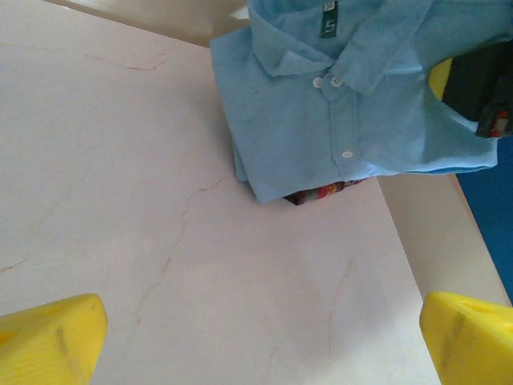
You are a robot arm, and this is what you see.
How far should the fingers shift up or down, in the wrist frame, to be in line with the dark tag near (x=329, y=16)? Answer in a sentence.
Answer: To bring the jaws onto the dark tag near (x=329, y=16) vertically in the wrist view, the gripper should travel 9.5 centimeters up.
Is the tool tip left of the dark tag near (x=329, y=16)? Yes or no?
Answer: yes
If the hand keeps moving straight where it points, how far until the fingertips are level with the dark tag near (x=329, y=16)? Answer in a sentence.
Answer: Counting only the direction the gripper points, the dark tag near (x=329, y=16) is ahead of the jaw tips by 29.1 centimeters.
